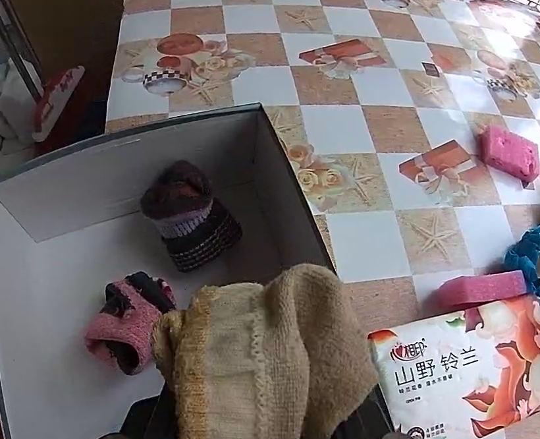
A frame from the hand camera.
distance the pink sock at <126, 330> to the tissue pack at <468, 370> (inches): 8.8
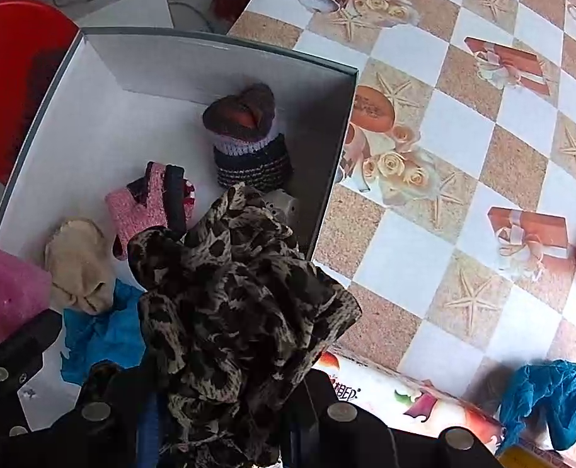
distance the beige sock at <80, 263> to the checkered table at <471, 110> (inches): 13.6
